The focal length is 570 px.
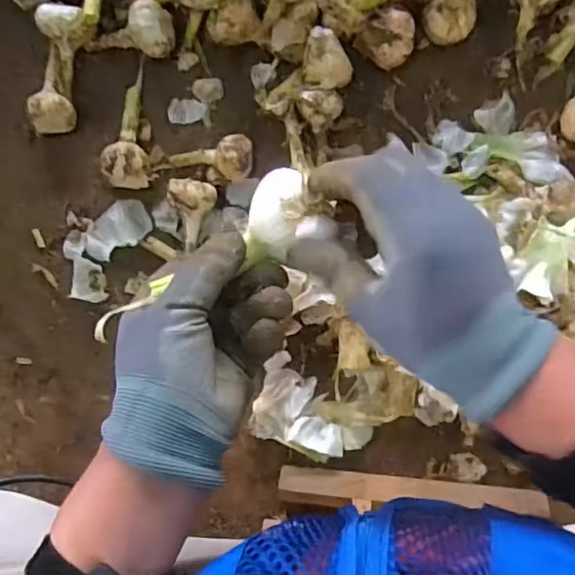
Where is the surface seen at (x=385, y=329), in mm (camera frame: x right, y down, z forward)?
(47, 21, 272)

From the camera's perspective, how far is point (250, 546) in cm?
27.2

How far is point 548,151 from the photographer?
61.0 cm

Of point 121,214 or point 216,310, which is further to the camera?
point 121,214

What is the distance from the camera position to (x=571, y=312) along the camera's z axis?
56.9cm

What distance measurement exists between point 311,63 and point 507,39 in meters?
0.210

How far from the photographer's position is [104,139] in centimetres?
65.7

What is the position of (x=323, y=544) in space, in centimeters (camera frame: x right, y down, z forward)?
(1.8, 12.7, 27.1)

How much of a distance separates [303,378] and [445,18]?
39.2 cm

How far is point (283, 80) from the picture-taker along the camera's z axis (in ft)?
2.056

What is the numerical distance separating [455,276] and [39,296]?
0.519 metres

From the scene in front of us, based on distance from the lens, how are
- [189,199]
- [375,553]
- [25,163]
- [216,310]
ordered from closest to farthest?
[375,553]
[216,310]
[189,199]
[25,163]

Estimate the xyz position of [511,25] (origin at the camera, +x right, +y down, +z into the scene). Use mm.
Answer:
(233, -269, 615)

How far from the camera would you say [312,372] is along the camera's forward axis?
2.064 feet

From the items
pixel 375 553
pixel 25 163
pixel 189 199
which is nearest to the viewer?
pixel 375 553

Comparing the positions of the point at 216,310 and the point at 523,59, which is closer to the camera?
the point at 216,310

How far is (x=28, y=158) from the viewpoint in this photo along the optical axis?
0.661 m

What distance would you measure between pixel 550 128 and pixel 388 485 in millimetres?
414

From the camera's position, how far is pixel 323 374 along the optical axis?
629mm

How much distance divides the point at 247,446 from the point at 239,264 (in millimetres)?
357

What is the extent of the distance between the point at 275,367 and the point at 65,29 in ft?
1.324

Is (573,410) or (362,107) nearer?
(573,410)

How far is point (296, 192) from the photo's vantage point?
1.015 feet
